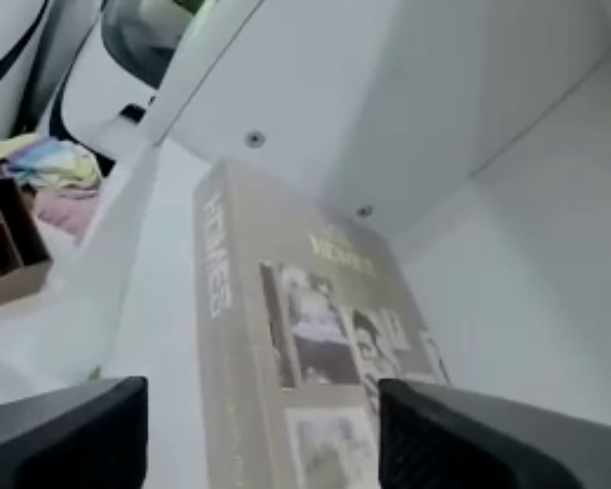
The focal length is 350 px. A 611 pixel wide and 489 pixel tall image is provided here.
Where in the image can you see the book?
[299,419]

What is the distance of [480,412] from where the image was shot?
8.0cm

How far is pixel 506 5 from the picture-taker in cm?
20.2

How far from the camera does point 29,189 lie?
2.128 feet

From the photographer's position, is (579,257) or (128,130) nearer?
(579,257)

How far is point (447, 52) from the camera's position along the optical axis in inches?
8.83

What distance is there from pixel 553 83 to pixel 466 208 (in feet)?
0.44

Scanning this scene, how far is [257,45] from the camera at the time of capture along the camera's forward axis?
20.2 centimetres

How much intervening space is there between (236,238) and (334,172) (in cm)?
13.7

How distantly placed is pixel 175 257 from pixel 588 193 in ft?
0.98

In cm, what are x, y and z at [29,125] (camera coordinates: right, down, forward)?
(-105.7, -43.4, 107.4)

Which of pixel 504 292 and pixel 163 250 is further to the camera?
pixel 504 292

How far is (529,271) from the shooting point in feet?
0.87

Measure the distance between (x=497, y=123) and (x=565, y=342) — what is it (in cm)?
17.9

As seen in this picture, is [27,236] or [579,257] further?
[27,236]

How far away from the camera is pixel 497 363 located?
0.26 meters

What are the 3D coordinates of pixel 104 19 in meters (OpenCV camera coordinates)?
(-0.550, -0.614, 0.767)

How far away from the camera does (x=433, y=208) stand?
332mm
